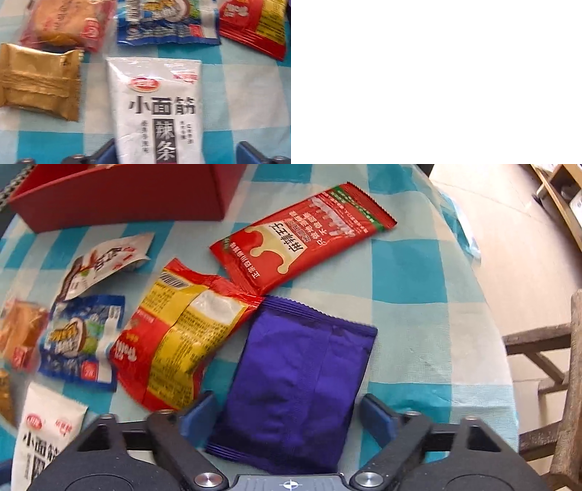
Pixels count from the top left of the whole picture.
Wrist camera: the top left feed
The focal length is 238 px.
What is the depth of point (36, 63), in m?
0.15
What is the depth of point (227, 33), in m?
0.21
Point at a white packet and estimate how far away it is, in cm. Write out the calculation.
Position in the image: (161, 123)
Opposite edges: (115, 137), (202, 131)
Size in pixels = √((202 − 115)² + (137 − 131)²) = 87 px
Physical size ≈ 5.7 cm
Distance from the camera = focal length × physical size ÷ size in pixels = 238 × 5.7 ÷ 87 = 15.6 cm
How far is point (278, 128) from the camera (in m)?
0.18
